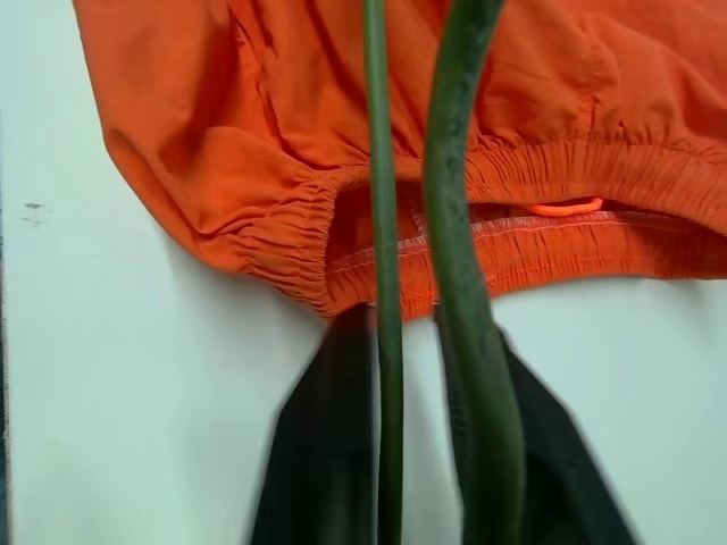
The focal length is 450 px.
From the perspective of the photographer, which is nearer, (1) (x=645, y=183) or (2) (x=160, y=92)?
(2) (x=160, y=92)

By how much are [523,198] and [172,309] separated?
132 millimetres

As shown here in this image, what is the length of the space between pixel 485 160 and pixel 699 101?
0.295ft

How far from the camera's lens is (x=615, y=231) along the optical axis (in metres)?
0.18

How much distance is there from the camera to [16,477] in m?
0.13

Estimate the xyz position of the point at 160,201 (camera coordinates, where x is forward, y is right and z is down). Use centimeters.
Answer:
(12.5, -5.6, -2.1)

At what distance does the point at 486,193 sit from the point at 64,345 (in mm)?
151

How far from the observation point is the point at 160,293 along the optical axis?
15.0 centimetres

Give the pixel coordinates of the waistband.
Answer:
[342,251]

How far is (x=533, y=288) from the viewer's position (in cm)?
18.5

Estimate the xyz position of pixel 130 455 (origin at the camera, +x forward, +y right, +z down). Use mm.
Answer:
(137, -71, 56)

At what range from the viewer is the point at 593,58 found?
166 millimetres

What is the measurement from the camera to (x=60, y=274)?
14.6 centimetres

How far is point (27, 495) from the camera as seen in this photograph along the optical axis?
12.9 cm

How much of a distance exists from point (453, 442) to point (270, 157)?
9.8 cm

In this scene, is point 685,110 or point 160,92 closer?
point 160,92

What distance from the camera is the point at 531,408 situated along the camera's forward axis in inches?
2.62
